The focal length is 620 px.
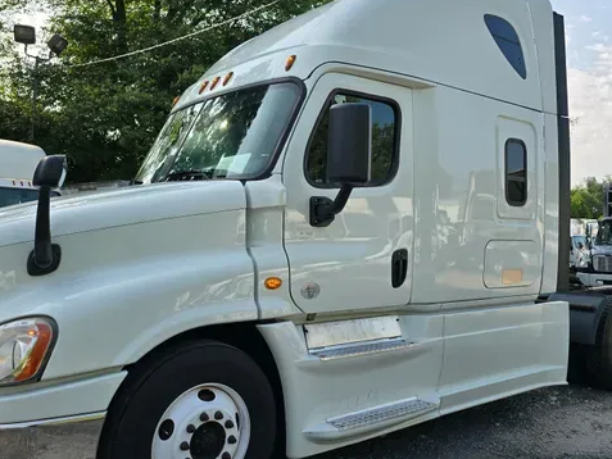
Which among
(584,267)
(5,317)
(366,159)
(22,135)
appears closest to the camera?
(5,317)

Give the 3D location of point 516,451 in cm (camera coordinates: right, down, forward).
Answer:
(153, 162, 450)

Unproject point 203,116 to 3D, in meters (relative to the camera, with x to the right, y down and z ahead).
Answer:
(-0.72, -0.79, 4.29)

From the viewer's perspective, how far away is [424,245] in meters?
4.27

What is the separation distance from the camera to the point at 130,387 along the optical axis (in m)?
2.96

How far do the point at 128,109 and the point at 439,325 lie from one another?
16.0 meters

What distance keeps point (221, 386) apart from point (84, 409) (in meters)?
0.71

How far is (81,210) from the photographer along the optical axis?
3039 mm

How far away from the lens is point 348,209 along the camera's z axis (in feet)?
12.4

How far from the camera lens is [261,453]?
3370 mm

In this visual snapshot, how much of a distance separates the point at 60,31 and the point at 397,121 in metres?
21.3

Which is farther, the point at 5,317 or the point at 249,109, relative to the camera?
the point at 249,109

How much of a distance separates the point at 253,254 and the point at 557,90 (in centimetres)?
365

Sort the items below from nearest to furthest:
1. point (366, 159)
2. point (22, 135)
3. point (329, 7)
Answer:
point (366, 159)
point (329, 7)
point (22, 135)

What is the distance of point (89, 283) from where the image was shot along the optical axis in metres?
2.90

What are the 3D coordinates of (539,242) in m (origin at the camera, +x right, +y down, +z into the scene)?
(1.98, 0.11, 5.26)

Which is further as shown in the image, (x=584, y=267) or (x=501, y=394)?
(x=584, y=267)

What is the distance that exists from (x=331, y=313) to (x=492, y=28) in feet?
9.31

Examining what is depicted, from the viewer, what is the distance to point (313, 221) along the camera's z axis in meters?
3.62

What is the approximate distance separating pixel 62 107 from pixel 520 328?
779 inches

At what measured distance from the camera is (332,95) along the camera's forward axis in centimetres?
384

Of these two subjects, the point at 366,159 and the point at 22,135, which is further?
the point at 22,135

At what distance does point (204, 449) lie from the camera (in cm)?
315
